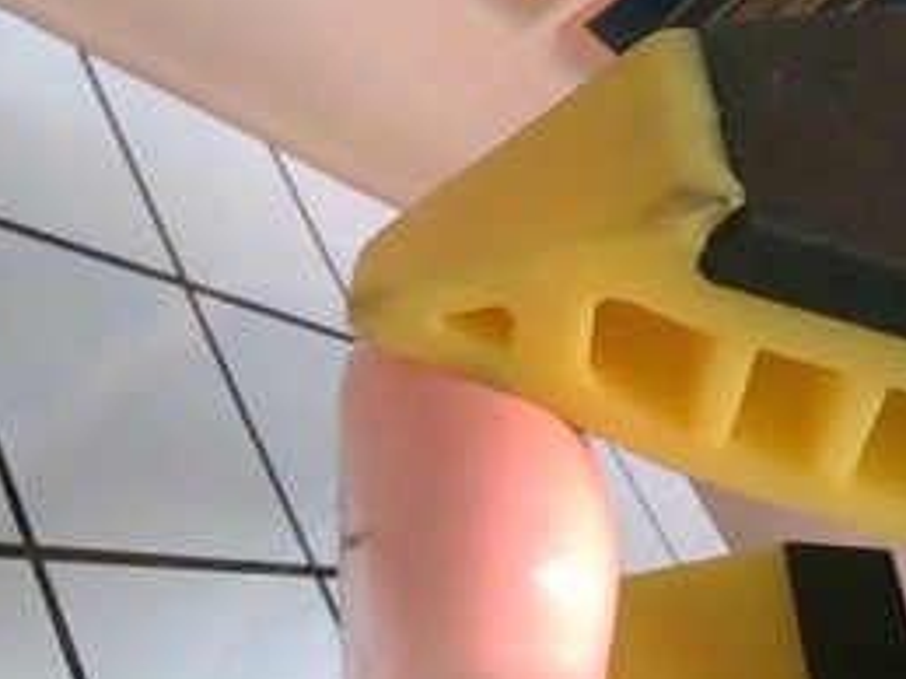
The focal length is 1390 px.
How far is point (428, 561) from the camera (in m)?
0.116
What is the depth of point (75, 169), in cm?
39.9
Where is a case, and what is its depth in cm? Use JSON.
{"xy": [477, 645], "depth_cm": 11.6}
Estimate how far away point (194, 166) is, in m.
0.469
